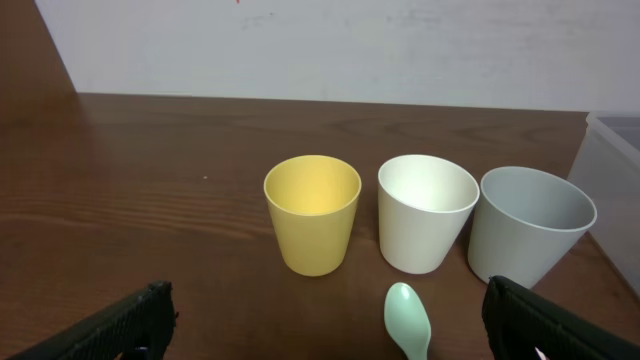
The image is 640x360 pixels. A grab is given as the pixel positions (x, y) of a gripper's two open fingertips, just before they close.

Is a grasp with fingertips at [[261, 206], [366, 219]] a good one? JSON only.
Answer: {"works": true}

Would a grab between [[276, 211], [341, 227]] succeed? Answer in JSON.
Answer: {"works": false, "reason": "too_narrow"}

